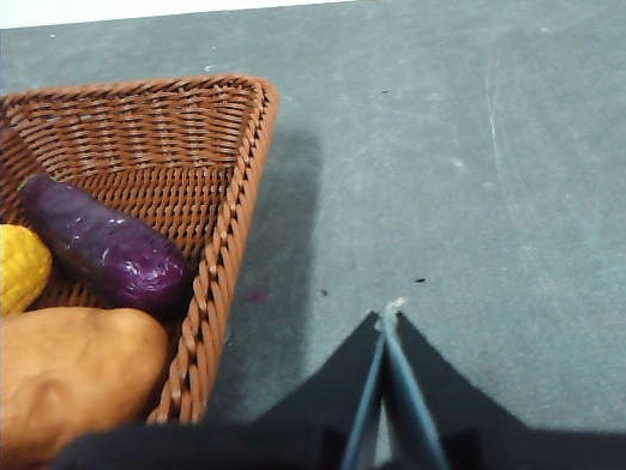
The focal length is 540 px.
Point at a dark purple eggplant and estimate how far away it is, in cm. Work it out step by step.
Pixel: (112, 252)
Edges: (81, 280), (127, 215)
Apparent size = √((127 − 81)² + (280 − 215)²) = 80 px
Actual size ≈ 3.6 cm
Depth = focal length × actual size ÷ apparent size = 540 × 3.6 ÷ 80 = 24.3 cm
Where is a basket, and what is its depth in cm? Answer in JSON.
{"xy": [170, 152], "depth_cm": 37.0}
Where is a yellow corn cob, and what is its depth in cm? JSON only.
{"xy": [26, 258], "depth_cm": 25.4}
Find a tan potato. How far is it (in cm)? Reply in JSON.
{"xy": [83, 368], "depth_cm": 18.2}
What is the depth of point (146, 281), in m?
0.240
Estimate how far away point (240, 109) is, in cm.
35.8
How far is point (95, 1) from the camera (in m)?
0.672
